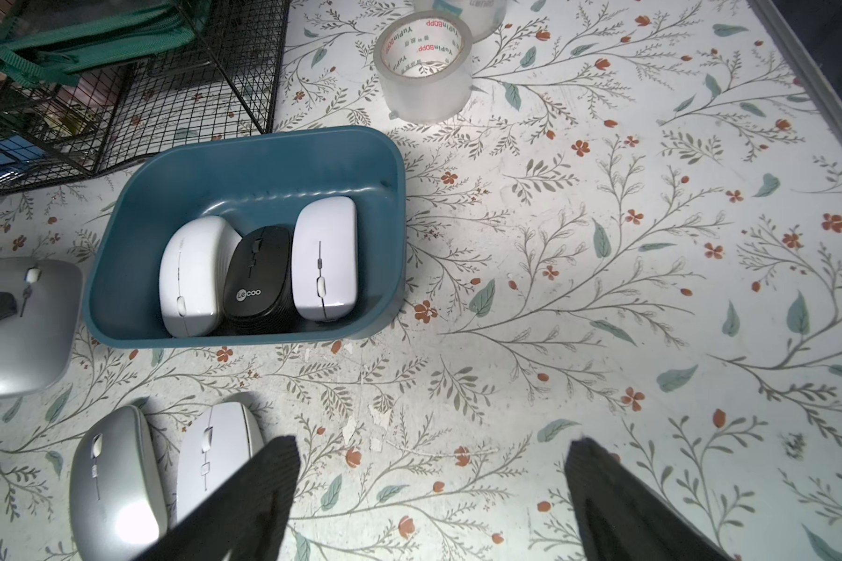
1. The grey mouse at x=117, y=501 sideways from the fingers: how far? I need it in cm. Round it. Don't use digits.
left: twenty-three centimetres
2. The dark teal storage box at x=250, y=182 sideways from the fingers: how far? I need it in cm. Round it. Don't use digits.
left: eighteen centimetres
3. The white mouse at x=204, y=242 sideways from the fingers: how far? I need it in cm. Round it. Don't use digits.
left: twenty-one centimetres
